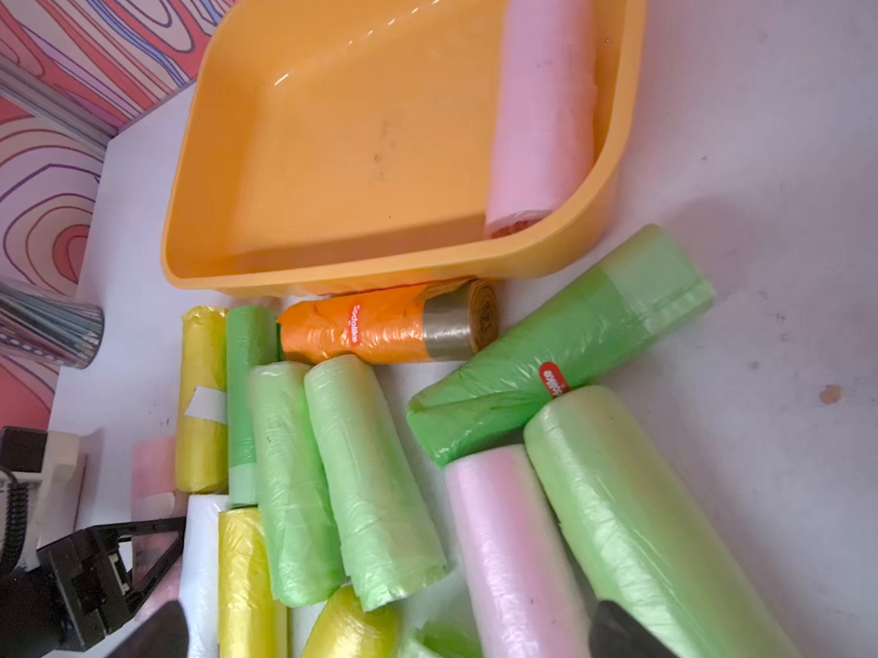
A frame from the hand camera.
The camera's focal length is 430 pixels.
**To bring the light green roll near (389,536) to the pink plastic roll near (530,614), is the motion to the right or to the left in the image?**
right

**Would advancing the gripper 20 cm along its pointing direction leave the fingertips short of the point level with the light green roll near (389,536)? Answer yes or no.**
No.

